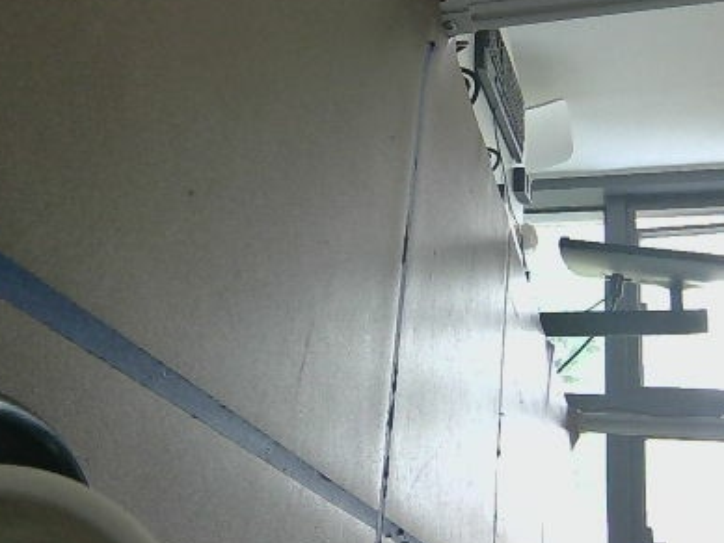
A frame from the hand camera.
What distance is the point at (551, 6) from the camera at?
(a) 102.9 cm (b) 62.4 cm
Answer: b
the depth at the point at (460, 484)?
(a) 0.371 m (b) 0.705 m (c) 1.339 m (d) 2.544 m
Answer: b
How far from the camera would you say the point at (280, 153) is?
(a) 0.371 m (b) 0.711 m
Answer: a
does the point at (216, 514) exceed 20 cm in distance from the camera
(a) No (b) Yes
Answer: b
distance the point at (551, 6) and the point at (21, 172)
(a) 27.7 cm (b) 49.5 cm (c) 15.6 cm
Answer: b
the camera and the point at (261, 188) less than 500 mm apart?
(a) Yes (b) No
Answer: a
